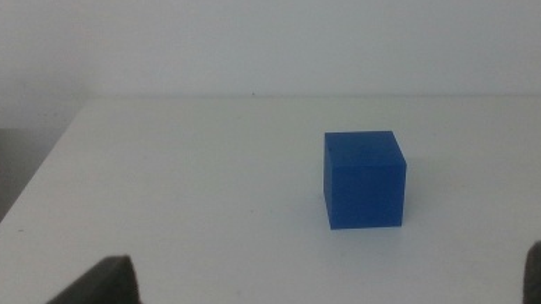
The small dark blue matte cube appears at a camera distance of 41.2 centimeters.
To grasp the small dark blue matte cube, the gripper must open about 5.4 centimeters.
